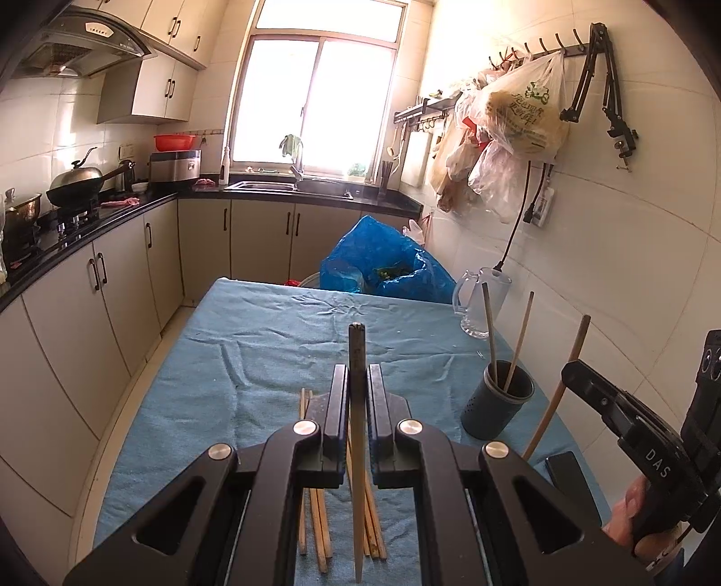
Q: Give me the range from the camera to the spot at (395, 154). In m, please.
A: 1.696 m
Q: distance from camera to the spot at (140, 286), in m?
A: 1.032 m
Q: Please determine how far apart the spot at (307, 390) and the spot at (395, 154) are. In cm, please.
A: 176.6 cm
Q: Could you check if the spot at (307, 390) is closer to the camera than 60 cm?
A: yes
